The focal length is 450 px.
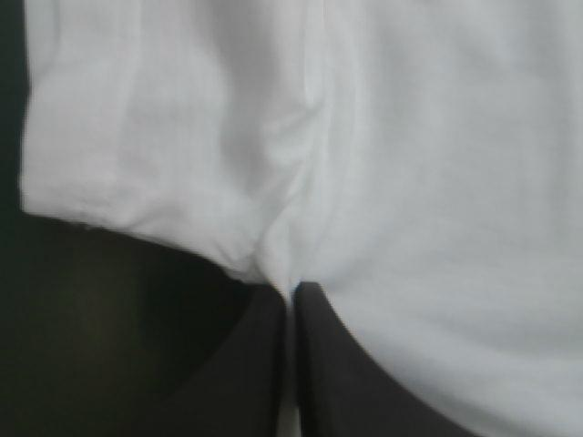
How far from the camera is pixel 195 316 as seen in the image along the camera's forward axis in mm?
150

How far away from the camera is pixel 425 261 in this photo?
6.37 inches

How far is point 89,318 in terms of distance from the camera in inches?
5.81

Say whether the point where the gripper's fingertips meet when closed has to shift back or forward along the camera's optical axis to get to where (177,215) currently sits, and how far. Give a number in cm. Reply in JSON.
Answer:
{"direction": "forward", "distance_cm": 2.8}

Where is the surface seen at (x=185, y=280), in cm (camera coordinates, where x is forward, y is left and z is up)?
(15.1, 3.4, -2.8)

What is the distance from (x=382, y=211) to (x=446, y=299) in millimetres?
38

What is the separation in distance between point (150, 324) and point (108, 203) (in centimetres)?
4.2

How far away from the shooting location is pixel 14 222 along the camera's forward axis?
14.6 centimetres

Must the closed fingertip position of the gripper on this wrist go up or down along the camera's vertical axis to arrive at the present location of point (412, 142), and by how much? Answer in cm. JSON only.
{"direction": "up", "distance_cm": 5.1}

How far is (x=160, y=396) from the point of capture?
147 mm

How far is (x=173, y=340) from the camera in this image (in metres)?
0.15

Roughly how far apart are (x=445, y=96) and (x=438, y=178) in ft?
0.10

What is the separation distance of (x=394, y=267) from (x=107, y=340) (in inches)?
3.90

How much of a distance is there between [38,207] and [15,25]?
0.193ft

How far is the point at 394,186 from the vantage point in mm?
163

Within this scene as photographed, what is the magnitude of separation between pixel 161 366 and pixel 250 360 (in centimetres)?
8.0

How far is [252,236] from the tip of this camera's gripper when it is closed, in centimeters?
3.6

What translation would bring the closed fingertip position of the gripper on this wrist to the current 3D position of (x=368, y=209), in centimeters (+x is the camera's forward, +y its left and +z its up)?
(3.9, -2.7, 2.7)

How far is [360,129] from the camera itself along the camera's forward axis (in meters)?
0.16

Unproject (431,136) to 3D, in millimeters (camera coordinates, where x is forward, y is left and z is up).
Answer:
(166, -53, 22)

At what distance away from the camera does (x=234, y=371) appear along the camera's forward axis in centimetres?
7.6

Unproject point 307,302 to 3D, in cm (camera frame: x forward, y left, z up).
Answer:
(10.2, -0.4, -2.4)
